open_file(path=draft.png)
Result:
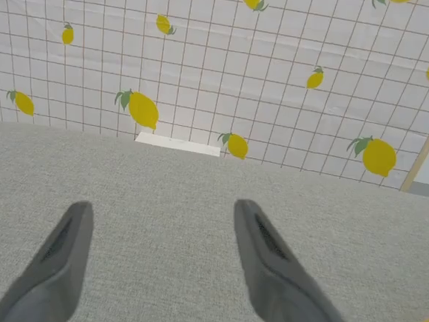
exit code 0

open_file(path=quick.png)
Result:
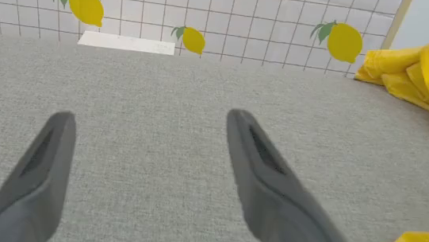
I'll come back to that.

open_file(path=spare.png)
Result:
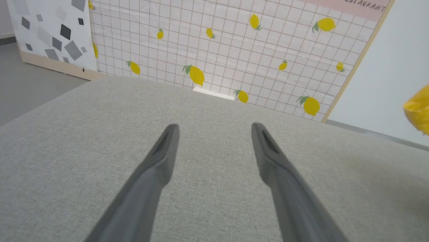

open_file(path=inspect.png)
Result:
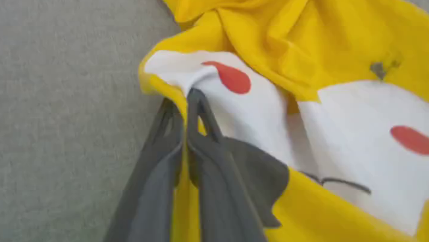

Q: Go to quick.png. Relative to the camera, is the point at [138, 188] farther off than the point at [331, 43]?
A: no
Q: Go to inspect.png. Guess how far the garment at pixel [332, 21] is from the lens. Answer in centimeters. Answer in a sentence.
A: Looking through the camera, the garment at pixel [332, 21] is about 20.3 cm away.
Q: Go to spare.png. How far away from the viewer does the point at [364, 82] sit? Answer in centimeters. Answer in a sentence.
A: The distance between the camera and the point at [364, 82] comes out to 97.5 cm.
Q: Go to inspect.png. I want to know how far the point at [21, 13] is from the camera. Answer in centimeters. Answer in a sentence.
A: The z-distance from the camera to the point at [21, 13] is 18.2 cm.
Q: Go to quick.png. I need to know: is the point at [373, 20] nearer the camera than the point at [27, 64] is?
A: no
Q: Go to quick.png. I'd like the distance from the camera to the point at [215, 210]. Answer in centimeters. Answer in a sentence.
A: Relative to the camera, the point at [215, 210] sits at a depth of 22.5 cm.
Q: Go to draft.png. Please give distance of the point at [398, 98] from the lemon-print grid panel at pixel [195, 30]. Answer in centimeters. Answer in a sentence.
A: The 3D distance between the point at [398, 98] and the lemon-print grid panel at pixel [195, 30] comes to 46.8 cm.
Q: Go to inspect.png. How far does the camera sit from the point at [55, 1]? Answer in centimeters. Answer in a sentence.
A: The range from the camera to the point at [55, 1] is 19.2 cm.
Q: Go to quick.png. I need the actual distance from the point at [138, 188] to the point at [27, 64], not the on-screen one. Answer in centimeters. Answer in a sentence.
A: The vector from the point at [138, 188] to the point at [27, 64] has a length of 17.5 cm.
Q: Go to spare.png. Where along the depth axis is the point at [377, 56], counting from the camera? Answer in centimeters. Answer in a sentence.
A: Seen from the camera, the point at [377, 56] lies at a depth of 90.0 cm.
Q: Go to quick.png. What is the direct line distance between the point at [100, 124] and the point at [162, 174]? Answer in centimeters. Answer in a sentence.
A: The point at [100, 124] and the point at [162, 174] sit about 6.4 cm from each other.
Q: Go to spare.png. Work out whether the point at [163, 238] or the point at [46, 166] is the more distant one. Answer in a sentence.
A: From the camera's viewpoint, the farther of the point at [163, 238] and the point at [46, 166] is the point at [46, 166].
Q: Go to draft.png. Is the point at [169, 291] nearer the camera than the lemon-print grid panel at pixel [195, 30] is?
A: yes
